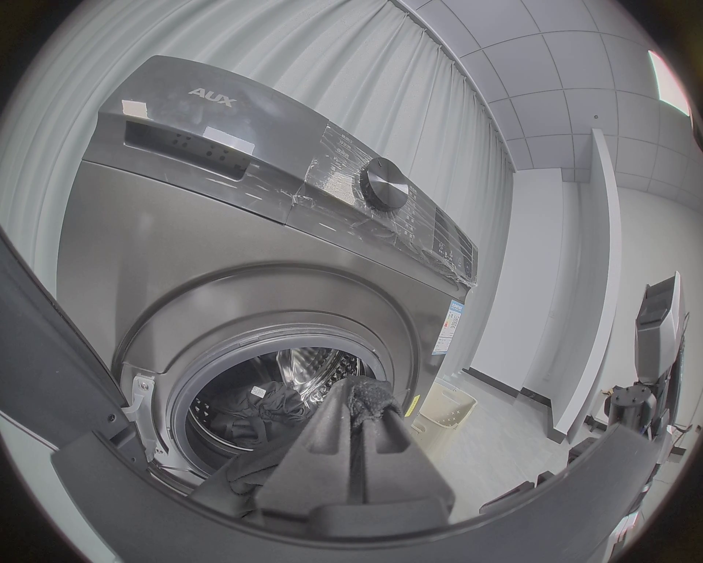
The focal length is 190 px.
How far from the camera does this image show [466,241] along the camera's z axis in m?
0.325

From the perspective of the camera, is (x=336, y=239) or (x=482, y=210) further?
(x=482, y=210)

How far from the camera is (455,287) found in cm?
31.7

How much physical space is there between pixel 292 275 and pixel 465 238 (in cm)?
31.5

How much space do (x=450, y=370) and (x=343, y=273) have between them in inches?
80.89

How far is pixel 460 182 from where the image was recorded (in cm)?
119.7

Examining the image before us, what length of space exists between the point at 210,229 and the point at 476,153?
207.3cm

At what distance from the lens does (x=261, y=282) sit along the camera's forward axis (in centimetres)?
16.2

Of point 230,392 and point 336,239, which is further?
point 230,392

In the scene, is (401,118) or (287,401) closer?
(287,401)

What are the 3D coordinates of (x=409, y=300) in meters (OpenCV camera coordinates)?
(0.082, 0.027, 0.259)

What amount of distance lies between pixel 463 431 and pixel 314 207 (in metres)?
1.444

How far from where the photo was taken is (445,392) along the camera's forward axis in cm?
78.8

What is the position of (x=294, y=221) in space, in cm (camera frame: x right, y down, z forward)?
(-4.9, -5.2, 15.7)

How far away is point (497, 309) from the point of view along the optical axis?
1.981 meters

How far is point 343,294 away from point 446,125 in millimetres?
1562

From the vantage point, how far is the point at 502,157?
1765mm

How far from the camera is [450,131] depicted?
3.486 ft

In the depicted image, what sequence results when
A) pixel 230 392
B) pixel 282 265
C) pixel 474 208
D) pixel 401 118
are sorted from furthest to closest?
pixel 474 208
pixel 401 118
pixel 230 392
pixel 282 265

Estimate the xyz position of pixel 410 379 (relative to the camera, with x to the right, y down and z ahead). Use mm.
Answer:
(111, 181, 319)

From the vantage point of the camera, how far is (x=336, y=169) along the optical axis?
16.3cm

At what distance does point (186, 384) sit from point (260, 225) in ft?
0.557

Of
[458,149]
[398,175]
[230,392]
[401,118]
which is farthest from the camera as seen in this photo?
[458,149]
